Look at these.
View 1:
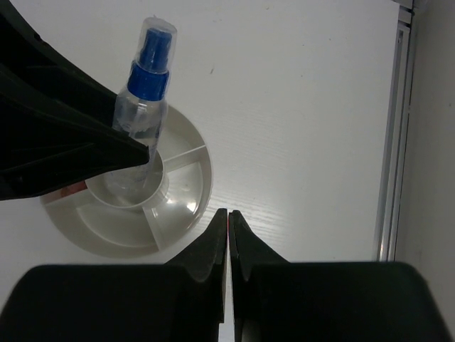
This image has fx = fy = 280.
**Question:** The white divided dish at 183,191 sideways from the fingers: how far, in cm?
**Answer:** 5.5 cm left

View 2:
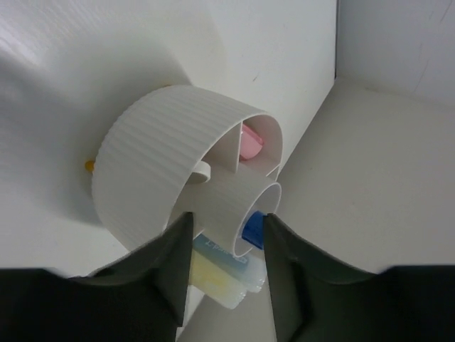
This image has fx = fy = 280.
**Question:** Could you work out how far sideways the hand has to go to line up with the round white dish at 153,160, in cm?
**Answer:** 4.3 cm left

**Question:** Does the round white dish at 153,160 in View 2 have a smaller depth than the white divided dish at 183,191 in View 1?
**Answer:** Yes

